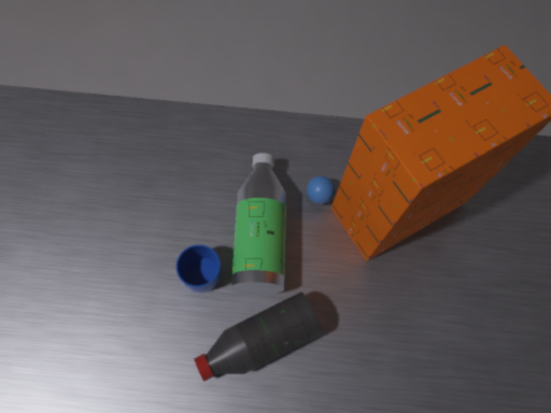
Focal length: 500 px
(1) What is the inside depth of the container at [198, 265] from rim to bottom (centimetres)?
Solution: 4 cm
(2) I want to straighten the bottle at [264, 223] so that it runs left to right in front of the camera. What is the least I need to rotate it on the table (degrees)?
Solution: 88 deg
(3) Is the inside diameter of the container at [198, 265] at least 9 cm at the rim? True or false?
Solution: False
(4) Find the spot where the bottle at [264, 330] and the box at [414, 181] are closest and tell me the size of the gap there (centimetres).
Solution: 11 cm
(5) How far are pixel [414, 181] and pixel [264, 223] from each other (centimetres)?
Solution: 22 cm
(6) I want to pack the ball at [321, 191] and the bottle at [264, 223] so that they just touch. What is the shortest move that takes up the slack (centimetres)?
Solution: 3 cm
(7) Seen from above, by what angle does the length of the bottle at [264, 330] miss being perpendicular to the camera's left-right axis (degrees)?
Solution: 58 deg
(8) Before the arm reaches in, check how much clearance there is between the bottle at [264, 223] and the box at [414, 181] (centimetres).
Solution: 7 cm
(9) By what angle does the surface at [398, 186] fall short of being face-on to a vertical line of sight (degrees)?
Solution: 90 deg
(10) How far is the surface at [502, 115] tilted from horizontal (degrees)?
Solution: 0 deg
